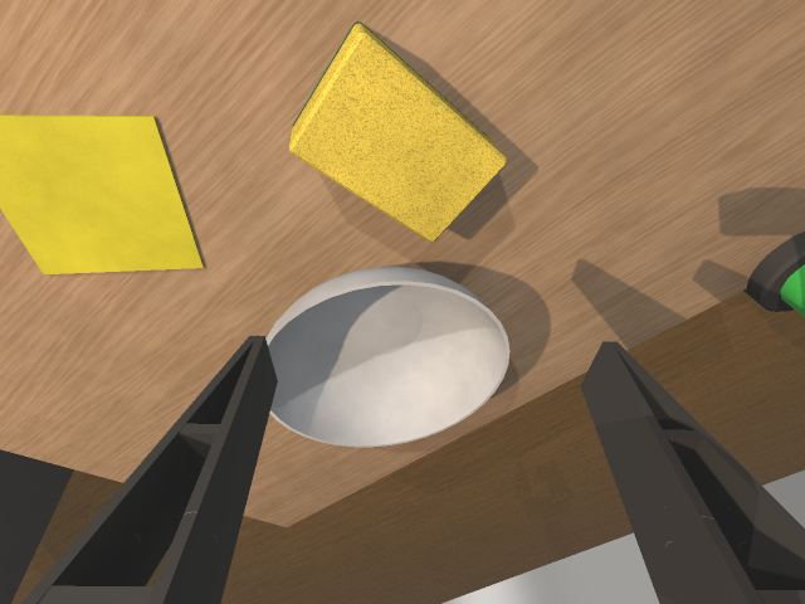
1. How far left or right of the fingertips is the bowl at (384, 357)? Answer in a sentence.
Lining my fingers up with the bowl takes a sideways move of 1.0 inches to the left.
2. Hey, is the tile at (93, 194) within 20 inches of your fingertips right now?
yes
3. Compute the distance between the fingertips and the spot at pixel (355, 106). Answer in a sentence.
The separation between the fingertips and the spot at pixel (355, 106) measures 6.3 inches.
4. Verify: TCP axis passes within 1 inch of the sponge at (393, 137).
yes
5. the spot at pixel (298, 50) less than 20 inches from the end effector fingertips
yes
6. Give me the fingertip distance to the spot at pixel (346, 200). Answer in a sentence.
The gap between the jaw tips and the spot at pixel (346, 200) is about 8.0 inches.
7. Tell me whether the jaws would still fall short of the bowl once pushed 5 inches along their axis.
yes
